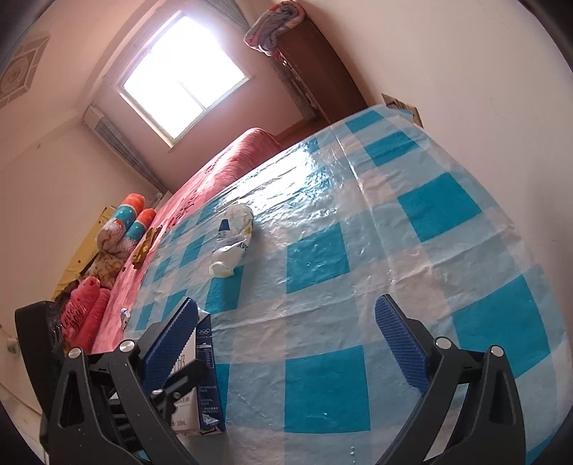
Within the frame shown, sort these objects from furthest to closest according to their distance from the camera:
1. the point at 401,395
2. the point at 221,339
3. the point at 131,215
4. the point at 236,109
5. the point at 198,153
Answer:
the point at 198,153
the point at 236,109
the point at 131,215
the point at 221,339
the point at 401,395

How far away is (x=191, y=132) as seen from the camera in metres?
2.440

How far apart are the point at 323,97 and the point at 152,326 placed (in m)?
1.585

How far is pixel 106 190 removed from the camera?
2.199m

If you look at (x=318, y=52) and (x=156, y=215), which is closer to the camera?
(x=318, y=52)

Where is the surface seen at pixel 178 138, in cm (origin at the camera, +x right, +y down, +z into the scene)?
(-148.0, -132.2, 248.6)

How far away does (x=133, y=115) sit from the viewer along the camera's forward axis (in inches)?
83.96

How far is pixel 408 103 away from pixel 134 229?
2380 mm

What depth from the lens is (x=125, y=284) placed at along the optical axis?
1194 millimetres

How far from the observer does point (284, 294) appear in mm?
181

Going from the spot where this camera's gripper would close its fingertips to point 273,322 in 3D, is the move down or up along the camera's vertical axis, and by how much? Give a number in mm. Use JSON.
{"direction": "down", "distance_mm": 32}

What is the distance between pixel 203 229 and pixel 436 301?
14.70 inches

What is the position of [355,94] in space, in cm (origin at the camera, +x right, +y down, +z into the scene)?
(46.4, -99.6, 125.0)

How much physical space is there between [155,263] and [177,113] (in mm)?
2785

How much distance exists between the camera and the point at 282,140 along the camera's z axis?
2436 millimetres

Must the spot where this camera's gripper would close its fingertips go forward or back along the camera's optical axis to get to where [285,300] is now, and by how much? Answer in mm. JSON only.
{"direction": "forward", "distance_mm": 47}

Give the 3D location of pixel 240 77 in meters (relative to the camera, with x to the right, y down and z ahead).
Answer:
(-0.561, -1.880, 2.043)

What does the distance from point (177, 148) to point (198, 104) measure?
681 mm

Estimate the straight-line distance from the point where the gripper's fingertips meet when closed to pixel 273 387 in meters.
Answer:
0.071

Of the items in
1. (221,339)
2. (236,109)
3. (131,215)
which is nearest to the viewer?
(221,339)

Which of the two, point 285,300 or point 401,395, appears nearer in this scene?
point 401,395

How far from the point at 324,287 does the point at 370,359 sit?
67mm

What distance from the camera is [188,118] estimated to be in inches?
94.02

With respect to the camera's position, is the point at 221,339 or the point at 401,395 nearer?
the point at 401,395

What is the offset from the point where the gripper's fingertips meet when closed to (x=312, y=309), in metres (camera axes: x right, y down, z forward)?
(0.016, 0.017, 0.027)

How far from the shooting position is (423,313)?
0.107m

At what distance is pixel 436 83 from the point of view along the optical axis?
38.2 cm
